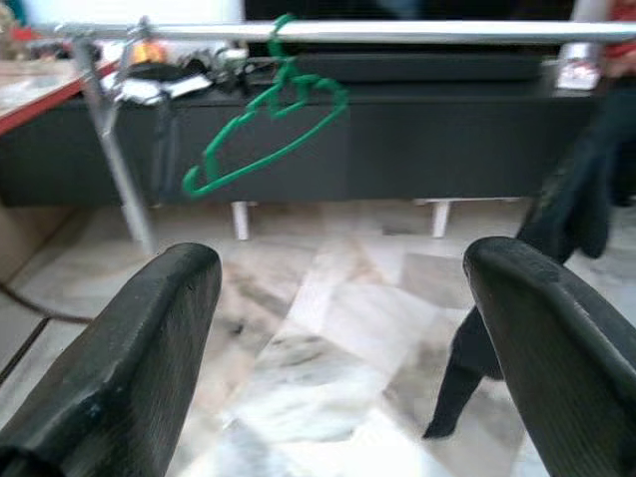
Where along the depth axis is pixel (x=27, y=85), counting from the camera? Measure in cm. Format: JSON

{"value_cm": 63.3}

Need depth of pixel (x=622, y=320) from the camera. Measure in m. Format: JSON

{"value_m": 0.066}

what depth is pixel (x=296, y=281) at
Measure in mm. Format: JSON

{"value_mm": 1328}

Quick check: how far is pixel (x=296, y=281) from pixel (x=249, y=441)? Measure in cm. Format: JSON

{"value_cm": 53.4}

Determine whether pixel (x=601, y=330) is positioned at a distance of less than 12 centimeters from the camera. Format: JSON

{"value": true}

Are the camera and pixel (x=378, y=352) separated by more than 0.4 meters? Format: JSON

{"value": true}

